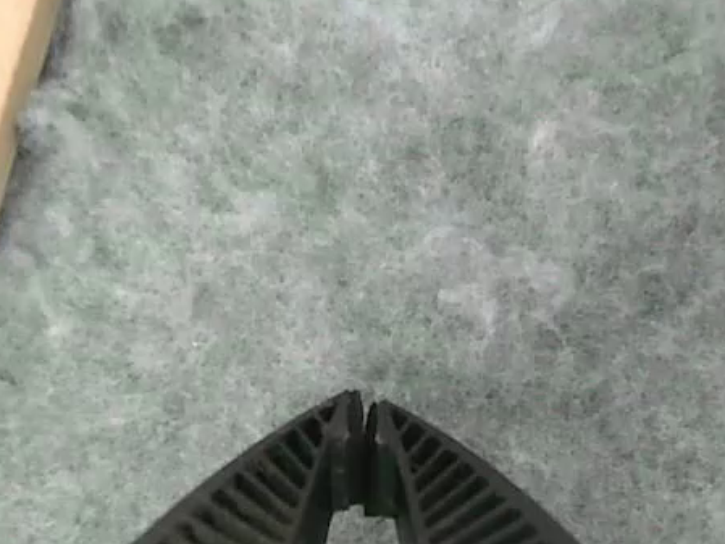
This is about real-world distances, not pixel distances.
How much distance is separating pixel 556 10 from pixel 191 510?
11.7 centimetres

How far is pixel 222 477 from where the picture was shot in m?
0.10

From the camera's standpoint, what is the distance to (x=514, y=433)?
0.454 feet

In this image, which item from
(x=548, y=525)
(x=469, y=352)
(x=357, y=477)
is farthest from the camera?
(x=469, y=352)

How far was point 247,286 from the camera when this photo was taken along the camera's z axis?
0.453 feet

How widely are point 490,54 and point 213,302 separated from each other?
73 mm

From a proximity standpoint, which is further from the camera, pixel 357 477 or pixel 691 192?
pixel 691 192

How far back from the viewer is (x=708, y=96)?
0.15 m

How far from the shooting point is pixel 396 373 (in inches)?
5.44

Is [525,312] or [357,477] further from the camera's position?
[525,312]

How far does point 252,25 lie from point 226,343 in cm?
6.1

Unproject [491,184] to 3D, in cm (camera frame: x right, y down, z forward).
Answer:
(2.6, -1.7, 14.3)

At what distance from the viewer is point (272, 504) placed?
0.10 m

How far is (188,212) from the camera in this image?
13.9 centimetres

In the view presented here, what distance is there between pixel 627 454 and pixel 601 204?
5.0cm

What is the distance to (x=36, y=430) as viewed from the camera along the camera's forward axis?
0.13 m

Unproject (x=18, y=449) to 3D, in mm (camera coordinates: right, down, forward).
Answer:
(-60, 31, 132)

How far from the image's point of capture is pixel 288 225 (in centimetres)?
14.0

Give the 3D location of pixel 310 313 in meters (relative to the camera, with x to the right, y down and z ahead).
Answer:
(-0.010, 0.008, 0.138)

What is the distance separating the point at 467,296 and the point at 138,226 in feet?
0.21

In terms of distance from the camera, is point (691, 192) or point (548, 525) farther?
point (691, 192)

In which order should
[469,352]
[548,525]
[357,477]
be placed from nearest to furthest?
1. [548,525]
2. [357,477]
3. [469,352]

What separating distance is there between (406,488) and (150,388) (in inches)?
2.16
